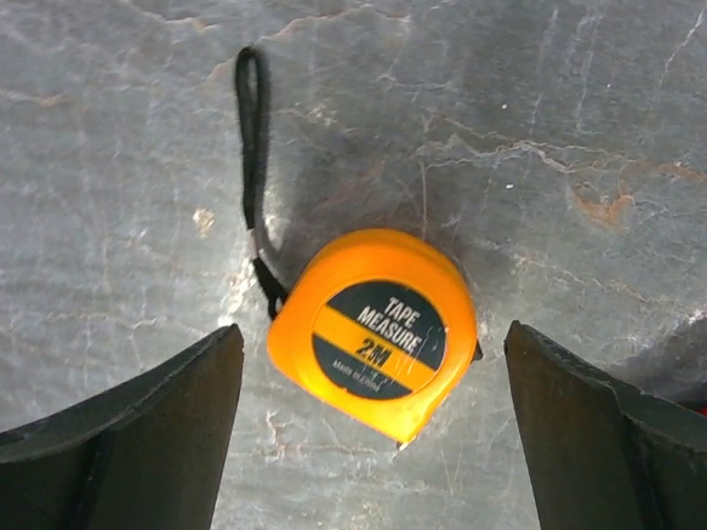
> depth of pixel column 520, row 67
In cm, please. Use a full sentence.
Along the camera's viewing axis, pixel column 520, row 67 is 14.7cm out.
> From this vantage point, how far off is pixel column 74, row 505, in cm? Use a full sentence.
Measured from the camera, pixel column 74, row 505 is 6.8cm away.
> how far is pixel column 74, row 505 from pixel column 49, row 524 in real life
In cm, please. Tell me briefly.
Straight-line distance, pixel column 49, row 524 to pixel column 74, row 505: 0.5cm.
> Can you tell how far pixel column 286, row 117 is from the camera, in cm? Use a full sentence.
The depth of pixel column 286, row 117 is 15.7cm.
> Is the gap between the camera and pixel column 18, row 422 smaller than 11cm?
No
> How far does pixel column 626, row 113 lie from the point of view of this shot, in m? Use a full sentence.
Measured from the camera, pixel column 626, row 113 is 0.148m away.
